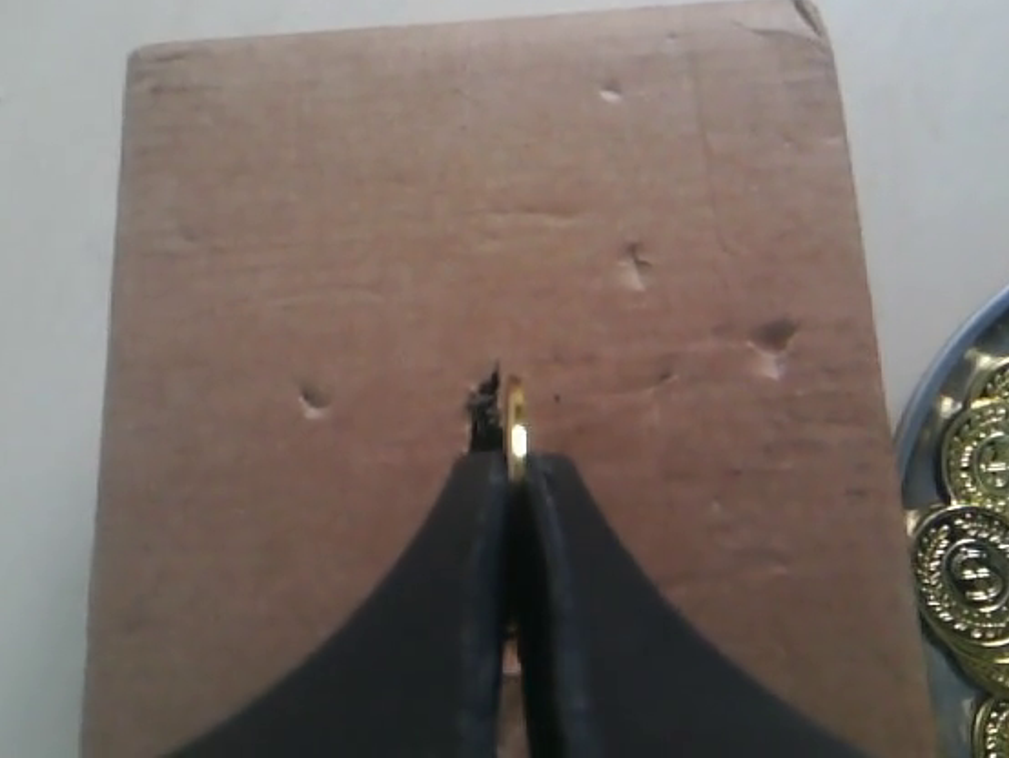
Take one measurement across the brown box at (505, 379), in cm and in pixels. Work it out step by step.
Actual size: about 13.4 cm
Edges: (108, 379), (878, 379)
Apparent size = 878 - 108 = 770 px
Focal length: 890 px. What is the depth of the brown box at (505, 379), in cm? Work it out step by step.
Distance = focal length * actual size / apparent size = 890 * 13.4 / 770 = 15.5 cm
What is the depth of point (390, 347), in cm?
15.9
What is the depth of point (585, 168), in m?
0.164
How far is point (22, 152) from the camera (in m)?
0.301
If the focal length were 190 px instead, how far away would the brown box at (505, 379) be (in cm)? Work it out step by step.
Distance = focal length * actual size / apparent size = 190 * 13.4 / 770 = 3.3 cm
